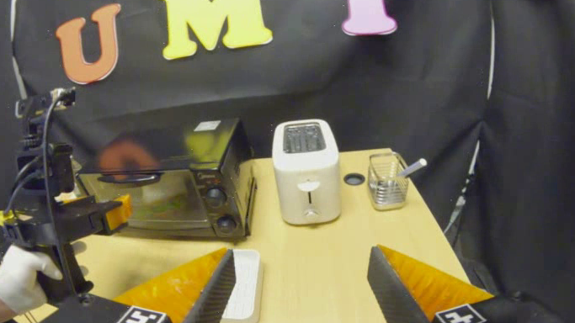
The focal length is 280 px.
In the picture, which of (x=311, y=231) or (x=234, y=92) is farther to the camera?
(x=234, y=92)

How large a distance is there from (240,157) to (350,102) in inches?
16.43

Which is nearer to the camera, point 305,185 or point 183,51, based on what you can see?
point 305,185

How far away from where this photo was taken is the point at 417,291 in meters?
0.090

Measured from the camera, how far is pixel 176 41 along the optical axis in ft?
2.347

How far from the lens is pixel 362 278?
15.46 inches

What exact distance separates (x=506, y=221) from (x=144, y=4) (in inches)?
56.16

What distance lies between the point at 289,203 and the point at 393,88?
52.5cm

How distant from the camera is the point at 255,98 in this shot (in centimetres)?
79.2

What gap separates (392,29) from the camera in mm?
653

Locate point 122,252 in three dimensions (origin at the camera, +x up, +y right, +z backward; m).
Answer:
(-0.236, -0.368, -0.489)

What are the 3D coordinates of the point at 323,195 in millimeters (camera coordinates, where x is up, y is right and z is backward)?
(-72, 67, -492)

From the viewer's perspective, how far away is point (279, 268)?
438 millimetres

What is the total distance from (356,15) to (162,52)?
60.7 cm

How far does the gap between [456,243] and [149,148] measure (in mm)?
1217

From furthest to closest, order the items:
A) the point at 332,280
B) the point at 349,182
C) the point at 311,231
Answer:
the point at 349,182
the point at 311,231
the point at 332,280

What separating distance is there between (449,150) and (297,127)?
612 millimetres

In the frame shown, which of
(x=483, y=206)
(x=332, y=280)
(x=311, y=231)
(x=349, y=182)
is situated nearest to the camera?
(x=332, y=280)

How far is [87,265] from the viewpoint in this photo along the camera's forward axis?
0.447m

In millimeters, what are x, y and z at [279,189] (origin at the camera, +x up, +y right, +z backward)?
(-60, -16, -502)

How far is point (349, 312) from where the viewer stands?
33.9cm

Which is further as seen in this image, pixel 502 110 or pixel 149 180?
pixel 502 110

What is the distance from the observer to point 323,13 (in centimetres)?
65.2
